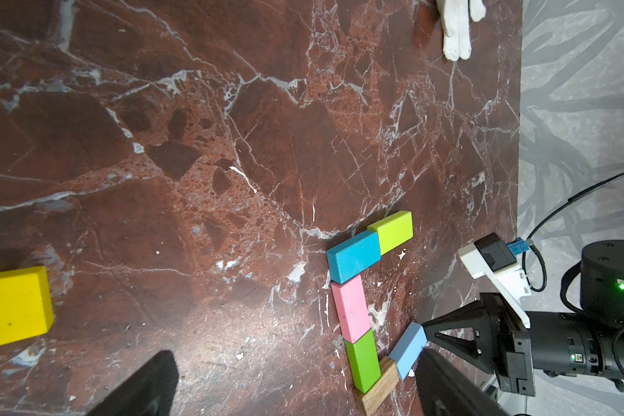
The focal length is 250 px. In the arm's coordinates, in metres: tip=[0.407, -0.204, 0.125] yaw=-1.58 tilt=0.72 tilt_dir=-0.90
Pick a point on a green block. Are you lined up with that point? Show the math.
Green block: pixel (362, 349)
Going straight down, the gripper lands at: (211, 287)
Offset right in the image ≈ 0.149 m
Offset up in the image ≈ -0.084 m
Image right, in the arm's axes = (cos(yaw), sin(yaw)) = (cos(-1.58), sin(-1.58)) = (-0.009, -1.000)
Image up, in the arm's axes = (-sin(yaw), cos(yaw)) = (1.000, -0.009)
Move = offset right × image right + offset up × image up = 0.149 × (-0.009, -1.000) + (-0.084) × (1.000, -0.009) = (-0.085, -0.148) m
Goal = tip + move = (0.407, -0.204) + (-0.085, -0.148) = (0.322, -0.352) m
Distance to move = √((-0.085)² + (-0.148)²) = 0.171 m
Lined up (within 0.02 m)? 0.171 ≥ 0.02, so no
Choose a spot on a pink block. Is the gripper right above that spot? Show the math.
Pink block: pixel (349, 298)
Going straight down, the gripper lands at: (211, 287)
Offset right in the image ≈ 0.127 m
Offset up in the image ≈ -0.028 m
Image right, in the arm's axes = (cos(yaw), sin(yaw)) = (cos(-1.58), sin(-1.58)) = (-0.009, -1.000)
Image up, in the arm's axes = (-sin(yaw), cos(yaw)) = (1.000, -0.009)
Move = offset right × image right + offset up × image up = 0.127 × (-0.009, -1.000) + (-0.028) × (1.000, -0.009) = (-0.029, -0.127) m
Goal = tip + move = (0.407, -0.204) + (-0.029, -0.127) = (0.378, -0.331) m
Distance to move = √((-0.029)² + (-0.127)²) = 0.130 m
Lined up (within 0.02 m)? 0.130 ≥ 0.02, so no
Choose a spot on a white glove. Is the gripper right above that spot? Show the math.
White glove: pixel (457, 52)
Going straight down, the gripper lands at: (211, 287)
Offset right in the image ≈ 0.328 m
Offset up in the image ≈ 0.250 m
Image right, in the arm's axes = (cos(yaw), sin(yaw)) = (cos(-1.58), sin(-1.58)) = (-0.009, -1.000)
Image up, in the arm's axes = (-sin(yaw), cos(yaw)) = (1.000, -0.009)
Move = offset right × image right + offset up × image up = 0.328 × (-0.009, -1.000) + 0.250 × (1.000, -0.009) = (0.247, -0.330) m
Goal = tip + move = (0.407, -0.204) + (0.247, -0.330) = (0.654, -0.534) m
Distance to move = √(0.247² + (-0.330)²) = 0.412 m
Lined up (within 0.02 m)? 0.412 ≥ 0.02, so no
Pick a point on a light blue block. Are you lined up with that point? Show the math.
Light blue block: pixel (354, 255)
Going straight down, the gripper lands at: (211, 287)
Offset right in the image ≈ 0.133 m
Offset up in the image ≈ 0.010 m
Image right, in the arm's axes = (cos(yaw), sin(yaw)) = (cos(-1.58), sin(-1.58)) = (-0.009, -1.000)
Image up, in the arm's axes = (-sin(yaw), cos(yaw)) = (1.000, -0.009)
Move = offset right × image right + offset up × image up = 0.133 × (-0.009, -1.000) + 0.010 × (1.000, -0.009) = (0.009, -0.133) m
Goal = tip + move = (0.407, -0.204) + (0.009, -0.133) = (0.416, -0.337) m
Distance to move = √(0.009² + (-0.133)²) = 0.133 m
Lined up (within 0.02 m)? 0.133 ≥ 0.02, so no
